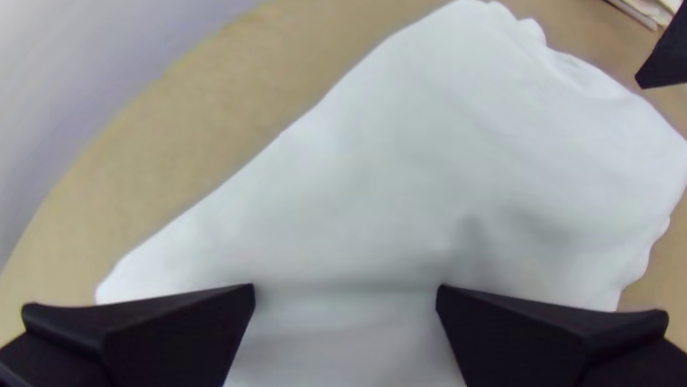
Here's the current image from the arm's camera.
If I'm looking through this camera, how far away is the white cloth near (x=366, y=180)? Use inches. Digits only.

4.8

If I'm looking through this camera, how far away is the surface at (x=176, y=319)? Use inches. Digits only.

2.3

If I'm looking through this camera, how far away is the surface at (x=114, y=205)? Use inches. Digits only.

7.8

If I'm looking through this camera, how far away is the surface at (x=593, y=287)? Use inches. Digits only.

3.8

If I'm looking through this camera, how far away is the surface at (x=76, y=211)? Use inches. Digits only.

8.0

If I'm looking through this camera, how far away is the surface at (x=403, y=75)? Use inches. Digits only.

5.6

